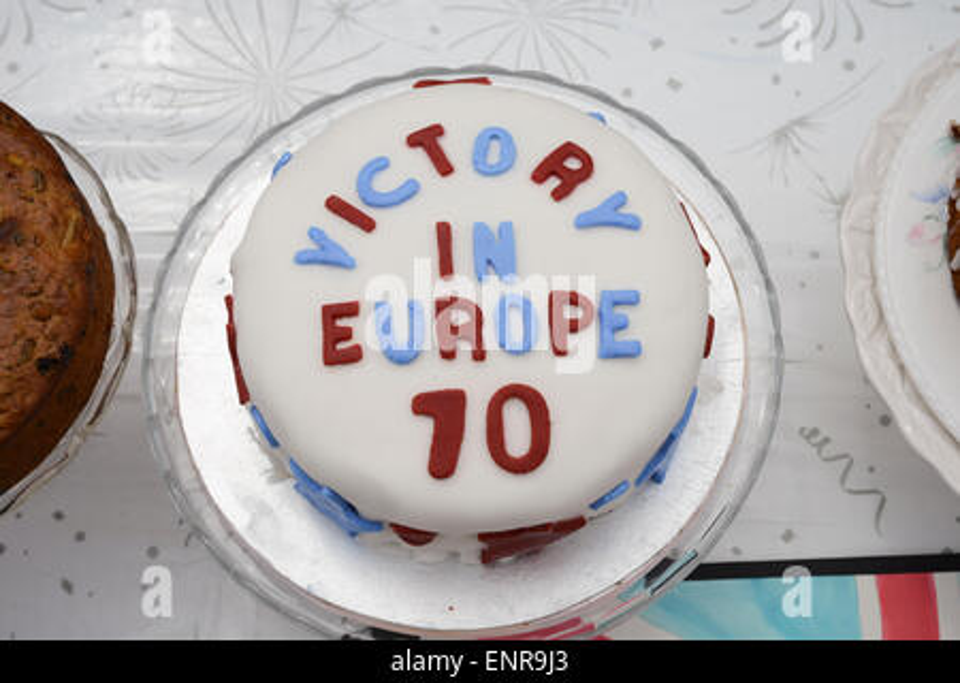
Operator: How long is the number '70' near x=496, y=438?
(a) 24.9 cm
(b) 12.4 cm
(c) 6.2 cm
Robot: (c)
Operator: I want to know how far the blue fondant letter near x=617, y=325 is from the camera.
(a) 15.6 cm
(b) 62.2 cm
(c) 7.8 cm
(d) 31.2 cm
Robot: (b)
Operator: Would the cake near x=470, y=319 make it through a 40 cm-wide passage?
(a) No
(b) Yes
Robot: (b)
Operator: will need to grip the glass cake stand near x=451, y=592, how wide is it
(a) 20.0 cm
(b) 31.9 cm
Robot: (b)
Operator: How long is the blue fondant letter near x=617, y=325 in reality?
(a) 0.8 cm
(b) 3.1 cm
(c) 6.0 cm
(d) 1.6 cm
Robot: (b)
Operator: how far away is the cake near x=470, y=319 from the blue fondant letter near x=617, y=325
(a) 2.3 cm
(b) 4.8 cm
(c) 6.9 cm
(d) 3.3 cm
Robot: (c)
